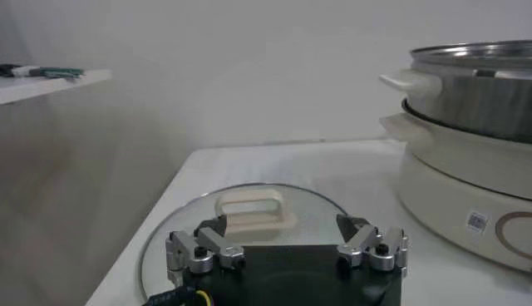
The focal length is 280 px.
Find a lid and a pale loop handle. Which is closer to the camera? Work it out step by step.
Lid: at (276, 213), depth ≈ 35.3 cm
Pale loop handle: at (416, 83), depth ≈ 29.7 cm
Compare the depths: 29.7 < 35.3
Closer: pale loop handle
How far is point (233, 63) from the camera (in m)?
0.616
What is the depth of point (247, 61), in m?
0.614
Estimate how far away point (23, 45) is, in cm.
60.8
